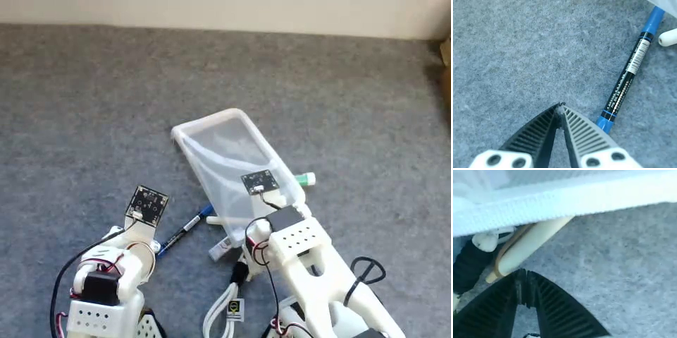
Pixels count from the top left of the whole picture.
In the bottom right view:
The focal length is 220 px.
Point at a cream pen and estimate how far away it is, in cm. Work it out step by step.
Pixel: (527, 246)
Edges: (515, 233), (533, 252)
Apparent size = √((533 - 515)² + (252 - 233)²) = 26 px
Physical size ≈ 1.5 cm
Depth = focal length · physical size / apparent size = 220 · 1.5 / 26 = 12.7 cm
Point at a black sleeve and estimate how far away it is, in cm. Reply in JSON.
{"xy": [468, 261], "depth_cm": 12.5}
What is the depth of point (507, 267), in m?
0.130
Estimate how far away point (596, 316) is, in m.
0.161
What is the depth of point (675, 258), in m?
0.137
